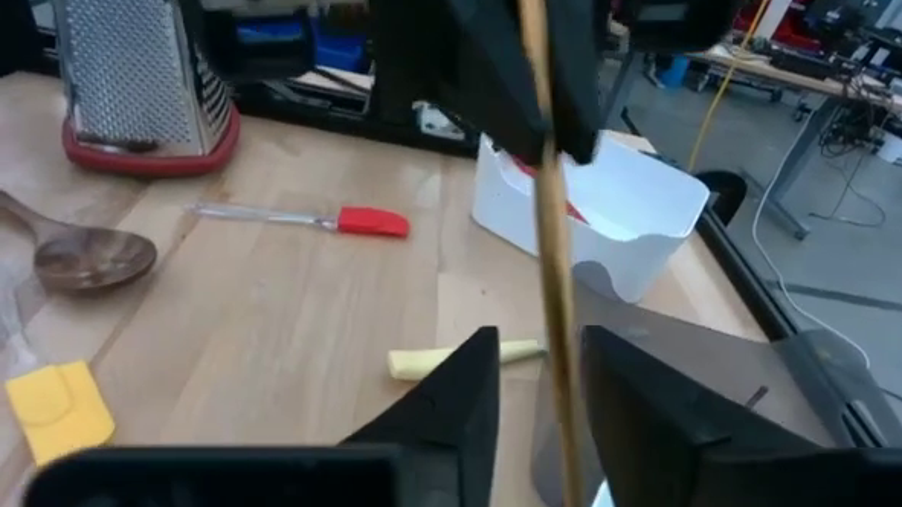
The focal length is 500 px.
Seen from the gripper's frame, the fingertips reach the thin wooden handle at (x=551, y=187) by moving 0.00 m right, 0.03 m up and 0.01 m forward.
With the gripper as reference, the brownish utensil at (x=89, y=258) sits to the left.
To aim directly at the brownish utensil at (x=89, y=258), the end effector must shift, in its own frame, down.
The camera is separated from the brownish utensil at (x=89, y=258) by 0.30 m.
